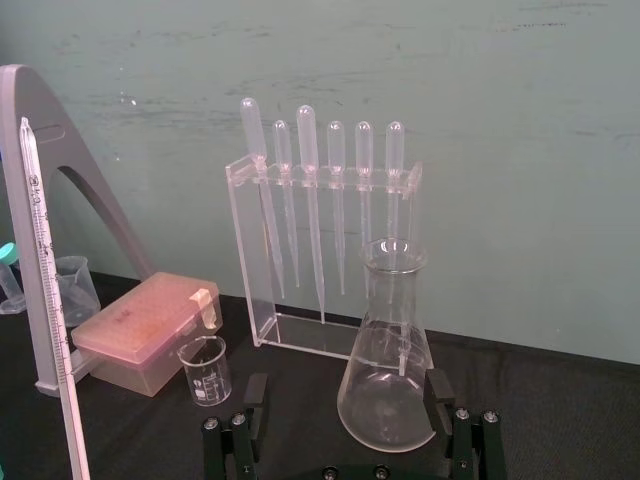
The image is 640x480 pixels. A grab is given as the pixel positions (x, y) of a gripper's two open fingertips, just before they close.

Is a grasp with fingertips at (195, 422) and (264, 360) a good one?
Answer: No

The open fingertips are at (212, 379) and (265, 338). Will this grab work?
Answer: No

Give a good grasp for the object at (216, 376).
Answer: [[173, 385], [241, 361]]

